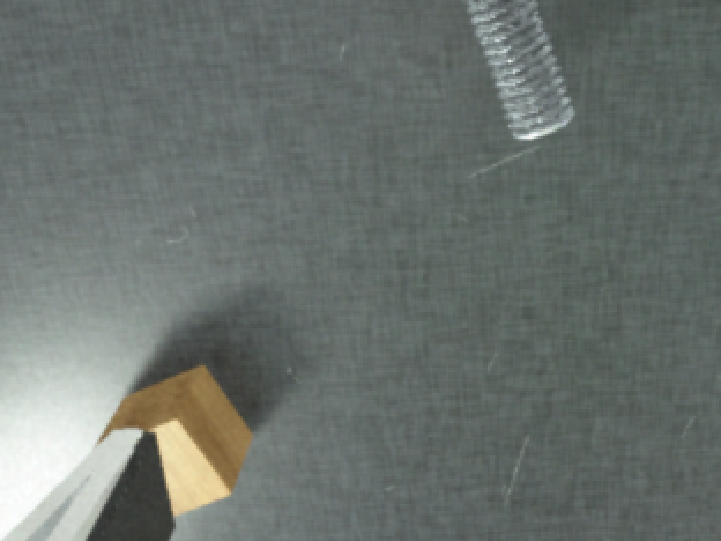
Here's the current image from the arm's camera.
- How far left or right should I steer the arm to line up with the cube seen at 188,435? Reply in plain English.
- Estimate: 4.1 in to the left.
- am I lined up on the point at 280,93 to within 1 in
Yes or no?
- No.
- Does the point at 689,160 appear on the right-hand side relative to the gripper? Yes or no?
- Yes.
